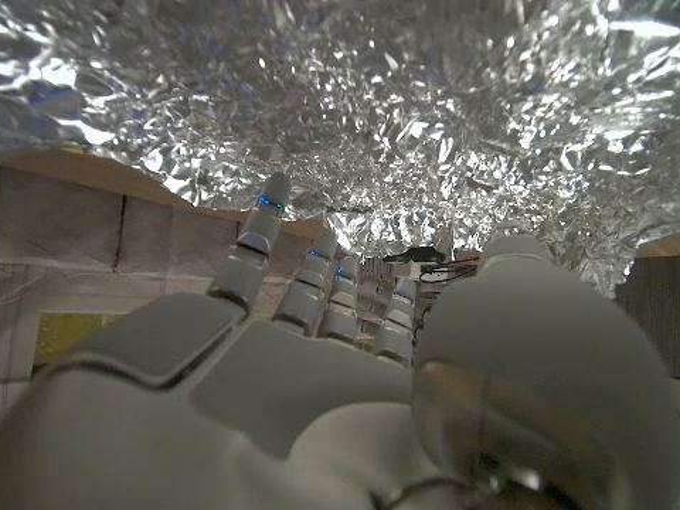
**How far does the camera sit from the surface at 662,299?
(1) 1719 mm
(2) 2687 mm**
1

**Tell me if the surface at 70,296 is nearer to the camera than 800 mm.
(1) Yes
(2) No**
1

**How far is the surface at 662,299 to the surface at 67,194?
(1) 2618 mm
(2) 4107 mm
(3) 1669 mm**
1

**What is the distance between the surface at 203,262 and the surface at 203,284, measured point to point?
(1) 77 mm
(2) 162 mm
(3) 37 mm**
3

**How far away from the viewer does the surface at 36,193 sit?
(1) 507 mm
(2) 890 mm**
1

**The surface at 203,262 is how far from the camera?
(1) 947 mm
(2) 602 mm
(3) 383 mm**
2

